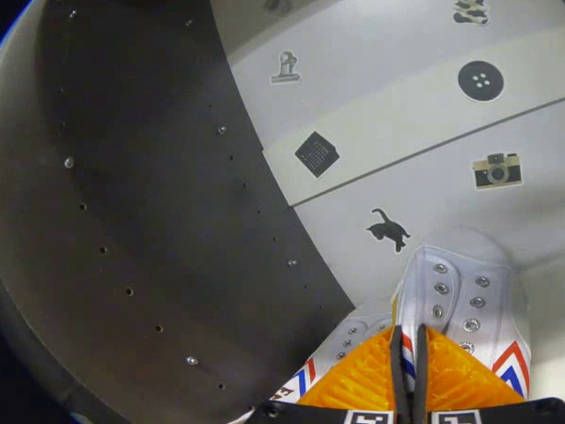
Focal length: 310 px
Quick one: the spot at pixel (420, 110) nearer the lens than the spot at pixel (333, 162)? Write 1 for yes and 0 for no.
1

Distance, the spot at pixel (420, 110) to the spot at pixel (333, 162)?
Somewhere around 96 millimetres.

how far away is the spot at pixel (358, 100) from the camera in this shot
253 millimetres or so.

Give me the direct distance from the spot at pixel (367, 221) to the spot at pixel (283, 236).
roughly 80 millimetres

how about the spot at pixel (283, 236), is it farther than 100 millimetres from the camera
Write 1 for yes and 0 for no.
1

In terms of distance from the camera, does the spot at pixel (367, 221) exceed the spot at pixel (433, 185)? Write 1 for yes and 0 for no.
1

Please determine how far apart the spot at pixel (348, 54) and the spot at pixel (433, 185) are.
The distance is about 163 millimetres.

